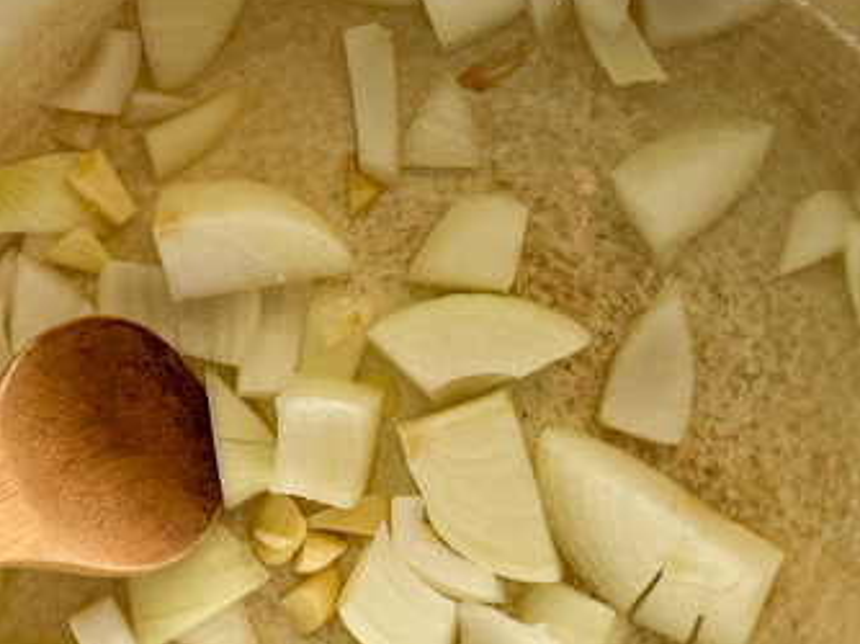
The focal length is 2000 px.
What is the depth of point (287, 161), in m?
0.36
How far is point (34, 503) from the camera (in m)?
0.32
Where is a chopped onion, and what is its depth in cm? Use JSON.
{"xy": [655, 544], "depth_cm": 34.1}
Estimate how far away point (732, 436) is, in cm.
35.3
